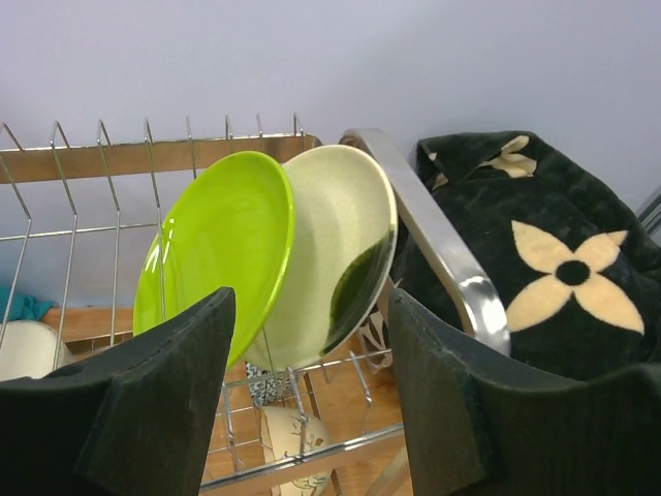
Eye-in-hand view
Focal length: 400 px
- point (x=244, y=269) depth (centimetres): 23.5
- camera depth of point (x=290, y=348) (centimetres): 23.0
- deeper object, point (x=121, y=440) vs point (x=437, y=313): point (x=437, y=313)
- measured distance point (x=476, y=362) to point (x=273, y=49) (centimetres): 38.8
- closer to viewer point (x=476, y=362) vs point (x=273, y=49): point (x=476, y=362)
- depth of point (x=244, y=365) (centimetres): 58.6
